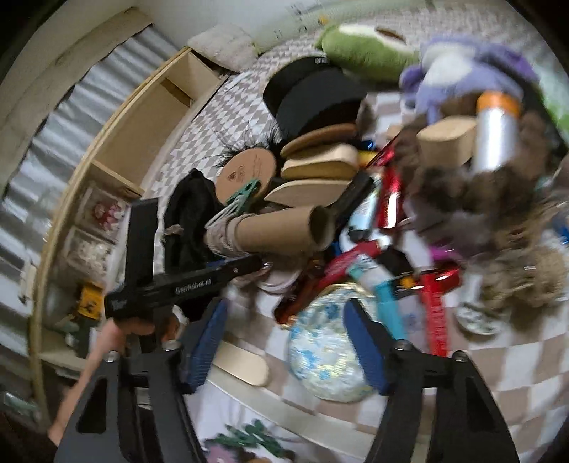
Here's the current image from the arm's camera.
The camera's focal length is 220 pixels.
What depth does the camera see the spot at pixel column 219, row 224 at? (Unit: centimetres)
27.6cm
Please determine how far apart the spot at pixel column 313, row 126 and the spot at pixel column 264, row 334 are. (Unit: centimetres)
25.9cm
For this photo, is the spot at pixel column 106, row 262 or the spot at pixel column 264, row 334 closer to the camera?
the spot at pixel column 264, row 334
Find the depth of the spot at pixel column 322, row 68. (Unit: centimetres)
27.0cm
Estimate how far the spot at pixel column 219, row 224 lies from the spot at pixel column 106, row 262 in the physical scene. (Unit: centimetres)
66.0cm
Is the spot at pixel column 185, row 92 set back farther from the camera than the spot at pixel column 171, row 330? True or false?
true
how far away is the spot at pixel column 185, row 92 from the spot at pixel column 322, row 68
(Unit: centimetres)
107.4cm
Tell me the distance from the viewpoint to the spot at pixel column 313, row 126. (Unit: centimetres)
25.0cm
